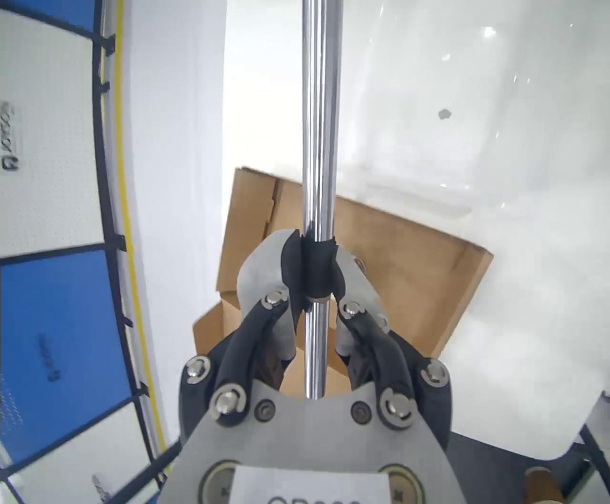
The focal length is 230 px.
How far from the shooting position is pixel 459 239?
0.27 m

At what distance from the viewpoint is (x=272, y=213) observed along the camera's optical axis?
0.38m

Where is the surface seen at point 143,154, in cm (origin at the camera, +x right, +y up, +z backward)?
(-102.0, 64.6, -144.2)

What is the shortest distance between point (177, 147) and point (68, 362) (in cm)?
175.6

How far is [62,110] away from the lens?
1320mm

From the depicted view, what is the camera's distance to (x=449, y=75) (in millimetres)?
238

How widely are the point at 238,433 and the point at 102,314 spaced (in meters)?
2.31

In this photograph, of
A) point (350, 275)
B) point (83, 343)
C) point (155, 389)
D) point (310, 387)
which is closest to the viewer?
point (350, 275)

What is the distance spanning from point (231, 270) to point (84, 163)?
188.9cm

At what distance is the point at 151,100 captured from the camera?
4.319ft

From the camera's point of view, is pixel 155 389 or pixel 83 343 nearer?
pixel 83 343

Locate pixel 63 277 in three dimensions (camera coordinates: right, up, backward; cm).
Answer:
(-164.5, -16.0, -148.8)

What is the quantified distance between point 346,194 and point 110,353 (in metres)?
2.38

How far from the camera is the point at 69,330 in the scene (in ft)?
5.08

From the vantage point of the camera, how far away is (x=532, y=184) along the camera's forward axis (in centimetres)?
22.5

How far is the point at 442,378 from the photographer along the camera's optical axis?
7.0 cm

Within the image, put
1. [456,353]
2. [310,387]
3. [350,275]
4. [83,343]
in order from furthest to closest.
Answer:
[83,343] > [456,353] > [310,387] > [350,275]

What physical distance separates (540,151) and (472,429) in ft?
1.23

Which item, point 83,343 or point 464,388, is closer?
point 464,388

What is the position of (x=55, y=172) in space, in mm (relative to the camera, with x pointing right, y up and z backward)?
(-1594, 535, -1374)

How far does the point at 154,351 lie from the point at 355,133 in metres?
2.33

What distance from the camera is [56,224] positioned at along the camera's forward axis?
1.42 metres

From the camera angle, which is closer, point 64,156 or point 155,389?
point 64,156
